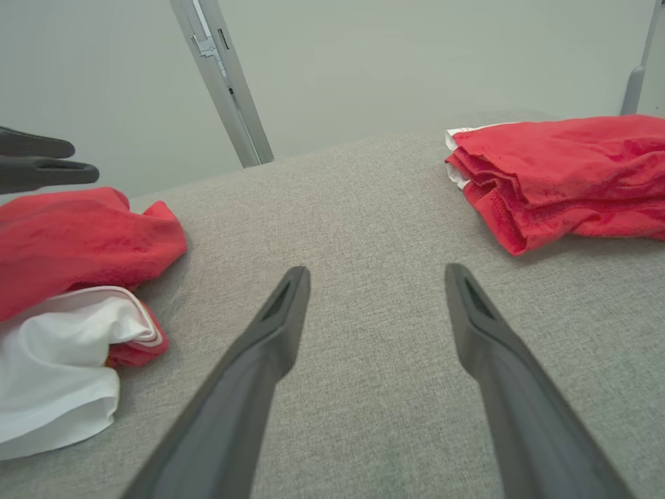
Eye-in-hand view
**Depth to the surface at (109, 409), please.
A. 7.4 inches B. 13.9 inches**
A

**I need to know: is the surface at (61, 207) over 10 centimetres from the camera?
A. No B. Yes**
B

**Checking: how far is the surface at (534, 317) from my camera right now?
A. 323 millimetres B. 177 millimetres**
B

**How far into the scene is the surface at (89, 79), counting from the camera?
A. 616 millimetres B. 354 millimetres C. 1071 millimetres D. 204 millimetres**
A

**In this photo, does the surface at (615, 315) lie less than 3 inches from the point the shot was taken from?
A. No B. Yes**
A

